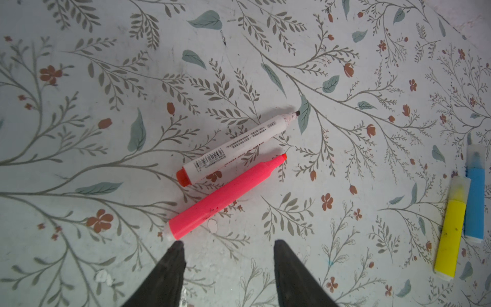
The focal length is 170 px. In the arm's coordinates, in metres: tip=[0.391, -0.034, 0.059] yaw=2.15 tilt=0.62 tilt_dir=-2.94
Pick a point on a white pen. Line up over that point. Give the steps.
White pen: at (215, 159)
Spot straight below the gripper: (212, 221)
Gap right in the picture ≈ -0.001 m
Gap up in the picture ≈ 0.050 m
Picture right, in the arm's axes = (cos(yaw), sin(yaw)) = (cos(2.15), sin(2.15)) = (-0.547, 0.837)
Picture up, in the arm's axes = (-sin(yaw), cos(yaw)) = (-0.837, -0.547)
Move = gap right × picture right + gap up × picture up = -0.001 × (-0.547, 0.837) + 0.050 × (-0.837, -0.547) = (-0.041, -0.028) m
New position = tip + move = (0.391, -0.034) + (-0.041, -0.028) = (0.350, -0.062) m
Distance to move = √((-0.041)² + (-0.028)²) = 0.050 m
Lined up already (within 0.02 m)? 0.050 ≥ 0.02, so no
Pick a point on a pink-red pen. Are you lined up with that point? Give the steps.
Pink-red pen: at (188, 220)
Spot straight below the gripper: (212, 221)
Gap right in the picture ≈ -0.021 m
Gap up in the picture ≈ 0.006 m
Picture right, in the arm's axes = (cos(yaw), sin(yaw)) = (cos(2.15), sin(2.15)) = (-0.547, 0.837)
Picture up, in the arm's axes = (-sin(yaw), cos(yaw)) = (-0.837, -0.547)
Move = gap right × picture right + gap up × picture up = -0.021 × (-0.547, 0.837) + 0.006 × (-0.837, -0.547) = (0.006, -0.021) m
New position = tip + move = (0.391, -0.034) + (0.006, -0.021) = (0.397, -0.055) m
Distance to move = √(0.006² + (-0.021)²) = 0.022 m
Lined up (within 0.02 m)? 0.022 ≥ 0.02, so no
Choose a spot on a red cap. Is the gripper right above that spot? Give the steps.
Red cap: at (183, 179)
Spot straight below the gripper: (212, 221)
Gap right in the picture ≈ -0.025 m
Gap up in the picture ≈ 0.034 m
Picture right, in the arm's axes = (cos(yaw), sin(yaw)) = (cos(2.15), sin(2.15)) = (-0.547, 0.837)
Picture up, in the arm's axes = (-sin(yaw), cos(yaw)) = (-0.837, -0.547)
Move = gap right × picture right + gap up × picture up = -0.025 × (-0.547, 0.837) + 0.034 × (-0.837, -0.547) = (-0.015, -0.040) m
New position = tip + move = (0.391, -0.034) + (-0.015, -0.040) = (0.376, -0.074) m
Distance to move = √((-0.015)² + (-0.040)²) = 0.043 m
Lined up (within 0.02 m)? 0.043 ≥ 0.02, so no
